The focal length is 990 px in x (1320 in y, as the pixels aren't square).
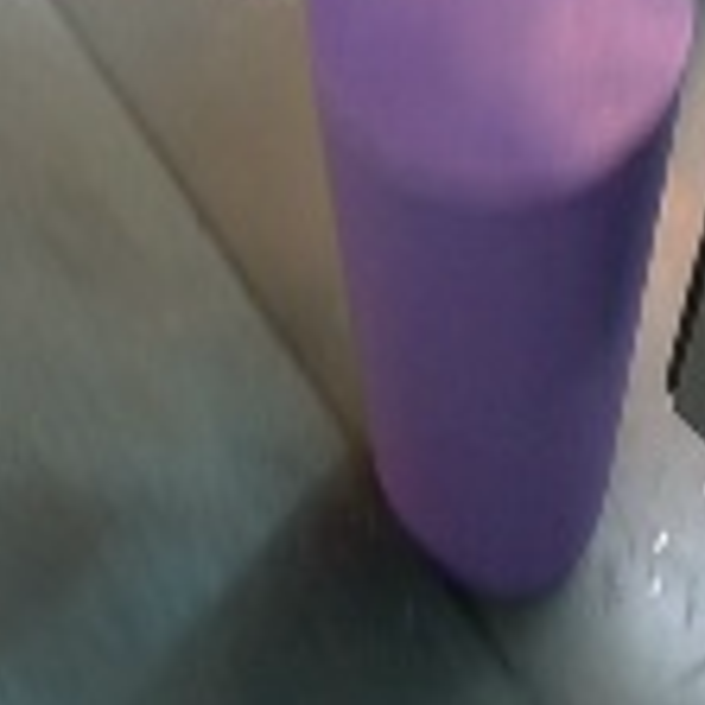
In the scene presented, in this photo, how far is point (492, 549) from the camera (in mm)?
178

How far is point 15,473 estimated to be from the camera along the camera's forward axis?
0.495ft

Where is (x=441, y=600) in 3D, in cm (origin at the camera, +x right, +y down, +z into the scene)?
(1.7, 3.4, 18.3)

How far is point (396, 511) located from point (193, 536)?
43 millimetres

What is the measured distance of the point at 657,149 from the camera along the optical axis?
0.121 meters

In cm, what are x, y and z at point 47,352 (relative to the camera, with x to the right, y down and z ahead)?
(-5.1, 0.0, 17.2)

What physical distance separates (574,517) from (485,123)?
0.079 m

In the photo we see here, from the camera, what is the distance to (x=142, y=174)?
0.744 feet

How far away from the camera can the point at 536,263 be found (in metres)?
0.122

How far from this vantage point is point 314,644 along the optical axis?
16.0 cm

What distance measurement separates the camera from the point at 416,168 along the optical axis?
115 millimetres

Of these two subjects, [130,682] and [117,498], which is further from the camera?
[117,498]

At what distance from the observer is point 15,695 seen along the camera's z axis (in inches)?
5.04

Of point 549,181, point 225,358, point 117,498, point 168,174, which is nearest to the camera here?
point 549,181

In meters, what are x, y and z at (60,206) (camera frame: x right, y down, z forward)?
(-0.058, -0.022, 0.202)

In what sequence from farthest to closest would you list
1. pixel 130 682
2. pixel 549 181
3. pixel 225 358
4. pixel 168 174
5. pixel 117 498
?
pixel 168 174 > pixel 225 358 > pixel 117 498 > pixel 130 682 > pixel 549 181

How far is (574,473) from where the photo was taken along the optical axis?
165 mm

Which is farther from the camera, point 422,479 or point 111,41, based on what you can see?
point 111,41

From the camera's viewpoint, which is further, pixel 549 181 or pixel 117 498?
pixel 117 498

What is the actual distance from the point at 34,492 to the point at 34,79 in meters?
0.103

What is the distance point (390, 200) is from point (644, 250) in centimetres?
3.9

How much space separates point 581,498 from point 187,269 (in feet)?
0.293
